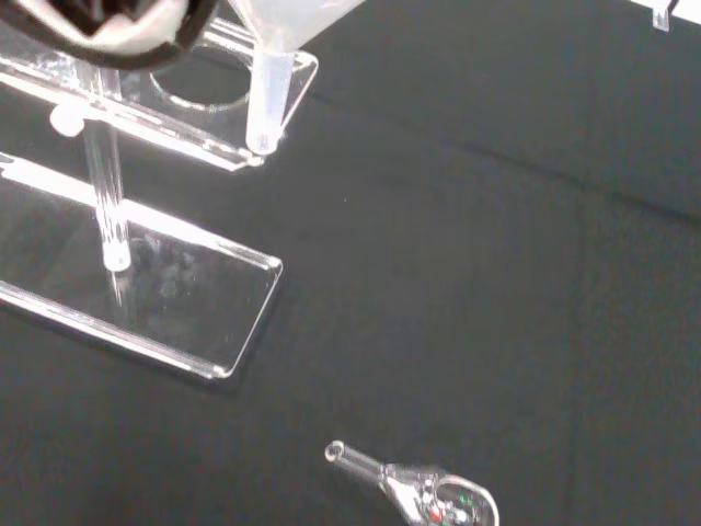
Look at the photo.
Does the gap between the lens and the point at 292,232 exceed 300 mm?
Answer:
yep
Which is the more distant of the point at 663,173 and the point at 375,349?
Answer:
point at 663,173
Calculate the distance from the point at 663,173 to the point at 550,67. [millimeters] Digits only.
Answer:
156
